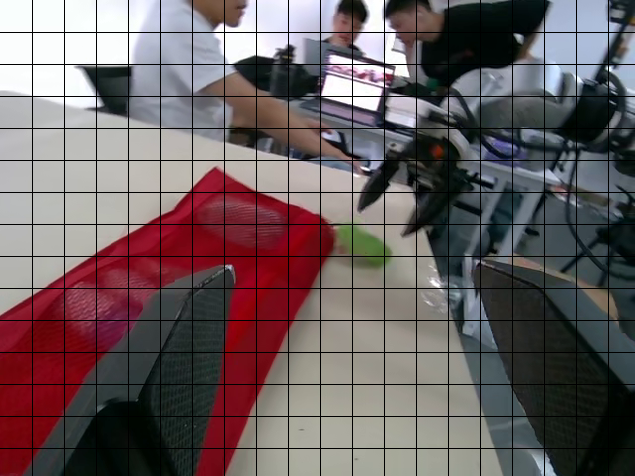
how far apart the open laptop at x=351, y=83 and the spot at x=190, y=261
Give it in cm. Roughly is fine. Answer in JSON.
{"estimate_cm": 124}
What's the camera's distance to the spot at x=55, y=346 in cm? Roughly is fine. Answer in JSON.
{"estimate_cm": 23}
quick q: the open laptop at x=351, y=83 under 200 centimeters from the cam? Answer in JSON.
{"estimate": true}
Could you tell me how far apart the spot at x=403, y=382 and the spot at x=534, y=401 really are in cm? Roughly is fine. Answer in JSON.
{"estimate_cm": 23}
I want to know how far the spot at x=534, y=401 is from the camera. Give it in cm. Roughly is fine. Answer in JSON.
{"estimate_cm": 8}
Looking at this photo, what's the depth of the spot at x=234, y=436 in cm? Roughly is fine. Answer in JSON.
{"estimate_cm": 22}
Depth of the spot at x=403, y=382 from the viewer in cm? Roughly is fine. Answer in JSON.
{"estimate_cm": 29}
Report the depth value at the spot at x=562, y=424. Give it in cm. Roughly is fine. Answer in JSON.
{"estimate_cm": 7}
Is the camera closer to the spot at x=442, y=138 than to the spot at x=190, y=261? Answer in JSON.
{"estimate": false}
